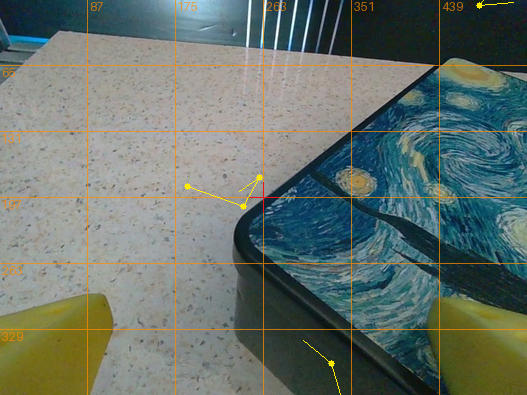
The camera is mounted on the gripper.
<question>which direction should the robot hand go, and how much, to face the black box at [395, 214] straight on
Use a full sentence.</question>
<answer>To aim the arm at the black box at [395, 214], jog it 5.2 cm to the right and 0.6 cm up.</answer>
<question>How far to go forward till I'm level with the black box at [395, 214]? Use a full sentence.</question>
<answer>The approach depth from the fingertips to the black box at [395, 214] is about 4.8 cm.</answer>
